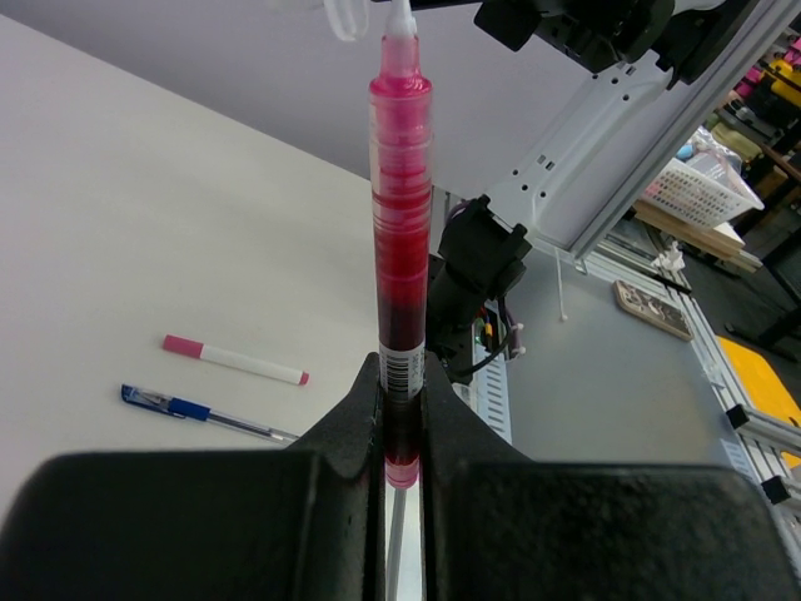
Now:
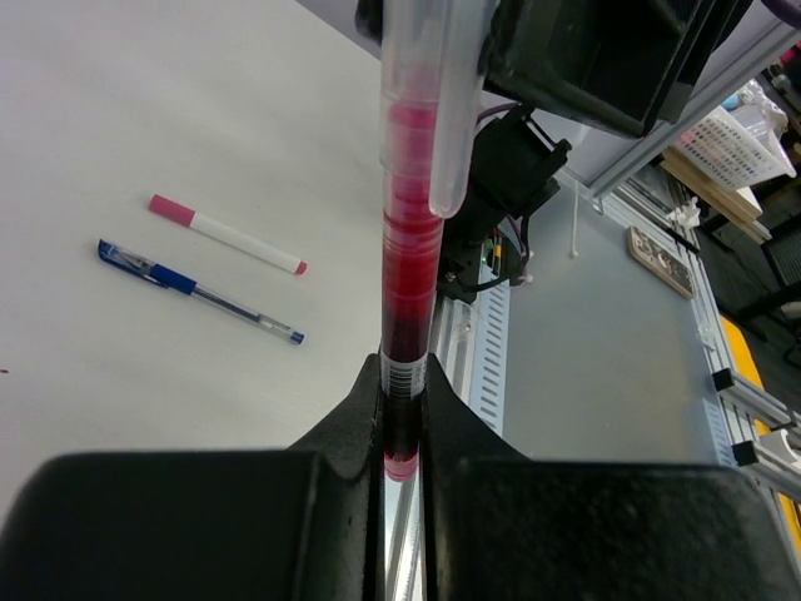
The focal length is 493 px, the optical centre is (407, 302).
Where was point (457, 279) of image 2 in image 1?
[451, 366]
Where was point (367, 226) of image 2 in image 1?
[362, 326]
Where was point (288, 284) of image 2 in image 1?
[293, 396]
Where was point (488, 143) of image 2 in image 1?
[455, 233]
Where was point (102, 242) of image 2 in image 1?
[124, 386]
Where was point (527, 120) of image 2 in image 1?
[485, 210]
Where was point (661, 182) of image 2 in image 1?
[640, 232]
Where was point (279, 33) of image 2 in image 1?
[263, 169]
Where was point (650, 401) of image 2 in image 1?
[665, 450]
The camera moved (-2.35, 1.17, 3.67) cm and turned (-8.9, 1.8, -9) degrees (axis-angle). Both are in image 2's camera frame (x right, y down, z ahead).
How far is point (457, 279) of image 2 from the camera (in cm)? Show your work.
Same point in image 1: (451, 366)
Lens distortion: small
With the camera's turn undone = (451, 366) rotated by (8.9, -1.8, 9) degrees = (431, 294)
Parallax in x = 431 − 457 = -26 px
Pixels from centre = 431 − 407 = 24 px
Depth = (focal length × move right − pixels from centre × move ahead) / parallax = (493 × (-2.35) − 24 × 3.67) / (-26) = (-1158.55 − 88.08) / (-26) = -1246.63 / (-26) = 47.9 cm
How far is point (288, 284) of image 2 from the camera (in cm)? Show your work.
Same point in image 1: (293, 396)
Lens distortion: small
With the camera's turn undone = (293, 396) rotated by (8.9, -1.8, 9) degrees = (271, 299)
Parallax in x = 271 − 288 = -17 px
Pixels from centre = 271 − 407 = -136 px
Depth = (focal length × move right − pixels from centre × move ahead) / parallax = (493 × (-2.35) − (-136) × 3.67) / (-17) = (-1158.55 − (-499.12)) / (-17) = -659.43 / (-17) = 38.8 cm
